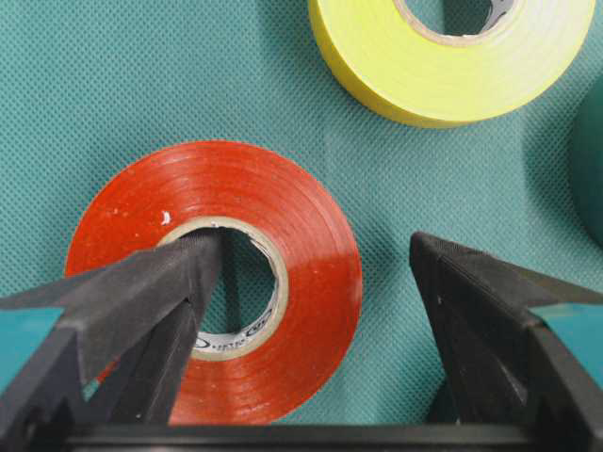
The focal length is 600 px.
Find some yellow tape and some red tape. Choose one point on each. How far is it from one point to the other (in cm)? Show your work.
Yellow tape: at (377, 67), depth ≈ 14.9 cm
Red tape: at (301, 254), depth ≈ 15.1 cm
Gap across the image ≈ 5.0 cm
Depth gap = 15.1 − 14.9 = 0.2 cm
Straight-line distance = √(gap across the image² + depth gap²) = √(5.0² + 0.2²) = 5.0 cm
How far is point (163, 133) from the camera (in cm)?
16.4
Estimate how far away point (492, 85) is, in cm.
15.2
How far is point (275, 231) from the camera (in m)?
0.15
